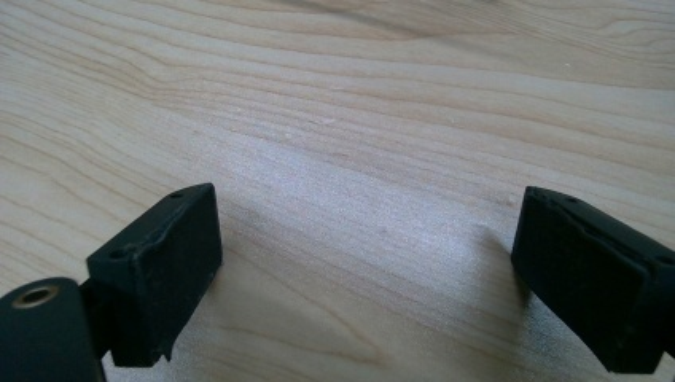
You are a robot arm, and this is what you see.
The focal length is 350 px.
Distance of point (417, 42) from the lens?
Somewhere near 13.9 centimeters.
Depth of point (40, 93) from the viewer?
Point (40, 93) sits about 12.8 centimeters away.
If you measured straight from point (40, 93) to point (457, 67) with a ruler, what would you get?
Approximately 15.8 centimeters.
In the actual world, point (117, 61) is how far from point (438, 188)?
Estimated: 13.1 centimeters.
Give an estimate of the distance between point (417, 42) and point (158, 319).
Close to 13.0 centimeters.
